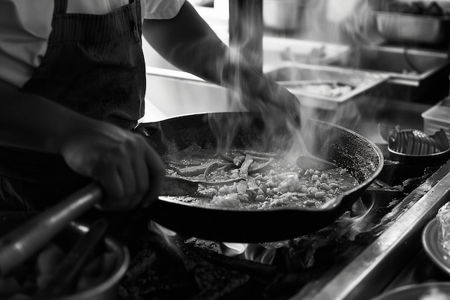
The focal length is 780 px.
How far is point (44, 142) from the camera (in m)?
0.914
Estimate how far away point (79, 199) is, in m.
0.821
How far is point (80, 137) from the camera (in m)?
0.882
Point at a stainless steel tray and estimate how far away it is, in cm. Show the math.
Pixel: (326, 75)
Edge pixels: (267, 76), (385, 80)
Span in pixels = sqrt((385 - 267)**2 + (80 - 76)**2) = 118 px
Physical span ~ 30.2 cm
Depth = focal length * physical span / span in pixels = 780 * 30.2 / 118 = 199.6 cm
